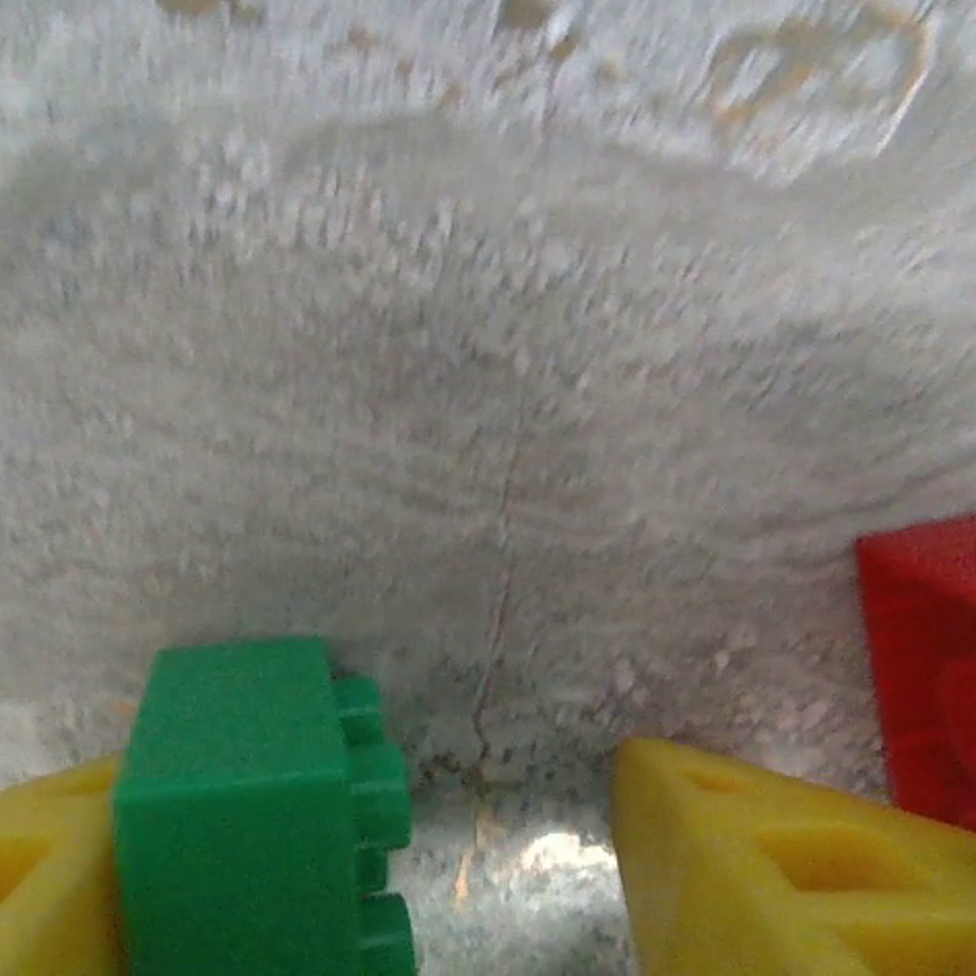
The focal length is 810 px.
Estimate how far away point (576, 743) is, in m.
0.10
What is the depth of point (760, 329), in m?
0.09
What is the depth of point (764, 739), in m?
0.09
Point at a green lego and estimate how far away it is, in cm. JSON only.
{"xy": [254, 811], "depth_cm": 6.8}
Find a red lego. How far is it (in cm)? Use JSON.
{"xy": [956, 667], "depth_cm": 7.6}
